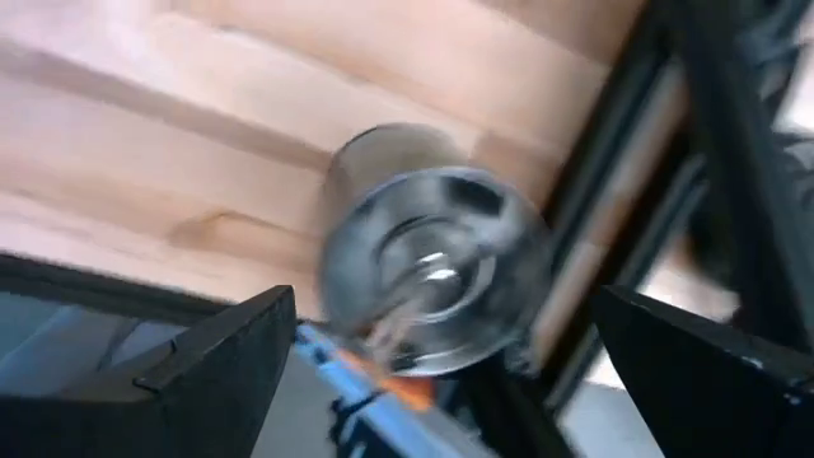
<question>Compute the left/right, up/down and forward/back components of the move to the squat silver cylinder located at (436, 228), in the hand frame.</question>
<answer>4 mm left, 9 mm up and 30 mm forward</answer>
